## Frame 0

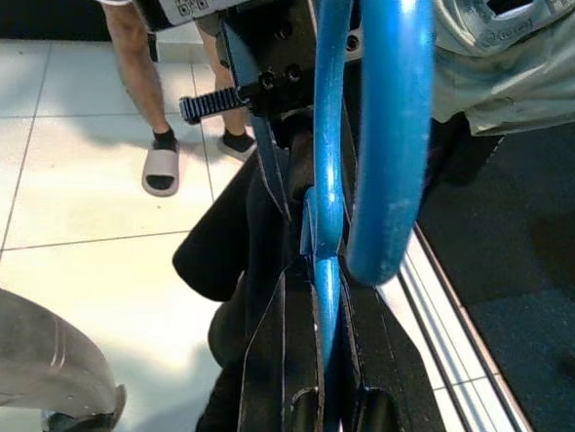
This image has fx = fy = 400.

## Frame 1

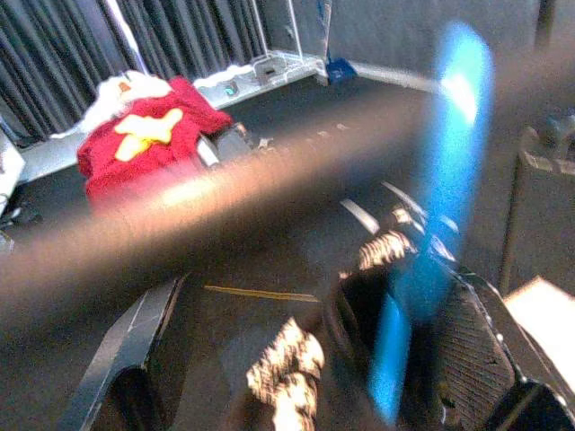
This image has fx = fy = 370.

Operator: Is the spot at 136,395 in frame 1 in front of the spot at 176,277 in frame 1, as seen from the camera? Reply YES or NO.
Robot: YES
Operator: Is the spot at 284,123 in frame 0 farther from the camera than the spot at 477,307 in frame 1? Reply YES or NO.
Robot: YES
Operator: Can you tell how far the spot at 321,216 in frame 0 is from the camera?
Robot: 7.9cm
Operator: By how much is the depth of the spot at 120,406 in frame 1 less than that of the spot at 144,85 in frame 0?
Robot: 98.2cm
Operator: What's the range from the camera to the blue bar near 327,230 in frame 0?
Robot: 8.0cm
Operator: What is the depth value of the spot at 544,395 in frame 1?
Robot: 6.3cm
